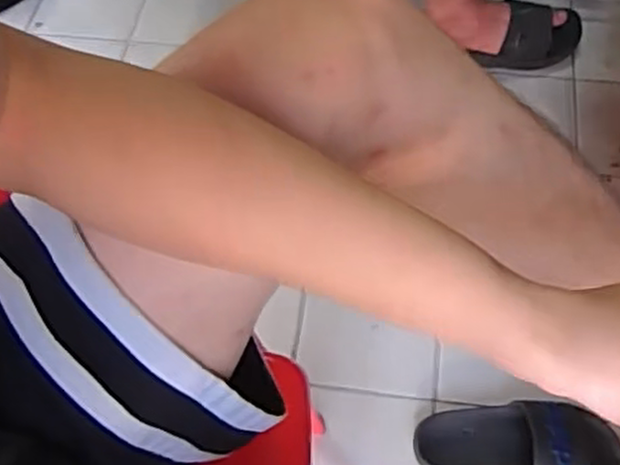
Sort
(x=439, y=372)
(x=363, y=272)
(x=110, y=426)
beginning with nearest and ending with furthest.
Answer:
(x=363, y=272)
(x=110, y=426)
(x=439, y=372)

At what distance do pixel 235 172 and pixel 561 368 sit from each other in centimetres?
15.1

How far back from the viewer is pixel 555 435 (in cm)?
87.7

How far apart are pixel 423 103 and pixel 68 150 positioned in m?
0.181

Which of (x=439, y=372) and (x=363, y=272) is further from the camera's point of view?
(x=439, y=372)

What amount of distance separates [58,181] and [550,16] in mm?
1108

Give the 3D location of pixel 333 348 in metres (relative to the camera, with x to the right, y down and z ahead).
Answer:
(0.033, 0.157, 0.990)

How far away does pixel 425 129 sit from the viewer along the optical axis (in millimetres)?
395

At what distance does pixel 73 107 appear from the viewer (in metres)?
0.308

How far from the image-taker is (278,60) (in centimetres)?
35.1

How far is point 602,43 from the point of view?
1.279m

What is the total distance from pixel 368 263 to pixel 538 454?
0.676 meters

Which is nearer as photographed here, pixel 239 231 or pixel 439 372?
pixel 239 231

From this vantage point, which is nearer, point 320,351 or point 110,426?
point 110,426

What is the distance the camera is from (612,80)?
123.8 centimetres

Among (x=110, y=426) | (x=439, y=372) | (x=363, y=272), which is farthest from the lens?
(x=439, y=372)

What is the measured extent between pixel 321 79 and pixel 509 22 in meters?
0.945

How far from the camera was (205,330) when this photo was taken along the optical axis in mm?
422

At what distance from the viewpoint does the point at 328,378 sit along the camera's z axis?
98.1 cm

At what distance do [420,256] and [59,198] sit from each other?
0.163m

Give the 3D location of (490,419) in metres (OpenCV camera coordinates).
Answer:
(0.231, 0.238, 0.919)

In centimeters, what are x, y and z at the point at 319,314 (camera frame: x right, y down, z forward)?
(1.5, 11.1, 99.4)

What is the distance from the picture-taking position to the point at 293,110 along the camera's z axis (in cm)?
35.5
